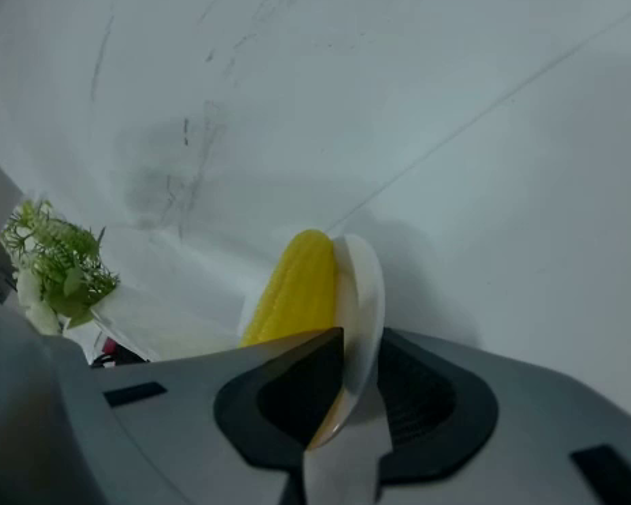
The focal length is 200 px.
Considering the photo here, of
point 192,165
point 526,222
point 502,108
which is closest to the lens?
point 526,222

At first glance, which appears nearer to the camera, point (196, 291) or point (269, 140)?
point (269, 140)

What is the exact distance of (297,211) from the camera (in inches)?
8.47

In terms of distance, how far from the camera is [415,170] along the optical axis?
0.16 m

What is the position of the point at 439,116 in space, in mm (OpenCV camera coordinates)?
(94, -106, 120)

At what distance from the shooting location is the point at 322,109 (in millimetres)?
135

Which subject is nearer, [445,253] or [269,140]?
[445,253]

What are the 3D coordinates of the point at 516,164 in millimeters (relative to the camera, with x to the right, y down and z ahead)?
(118, -51, 79)

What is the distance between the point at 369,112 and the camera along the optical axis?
13.0cm

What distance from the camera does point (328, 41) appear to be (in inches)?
3.84

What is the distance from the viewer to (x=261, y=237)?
252 mm

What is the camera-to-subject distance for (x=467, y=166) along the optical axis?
110mm

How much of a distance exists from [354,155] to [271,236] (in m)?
0.14

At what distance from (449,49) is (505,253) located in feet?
0.47

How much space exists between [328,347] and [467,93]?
0.20 metres

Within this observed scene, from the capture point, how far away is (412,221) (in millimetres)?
137

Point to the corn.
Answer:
(290,286)

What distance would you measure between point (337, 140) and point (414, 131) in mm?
63
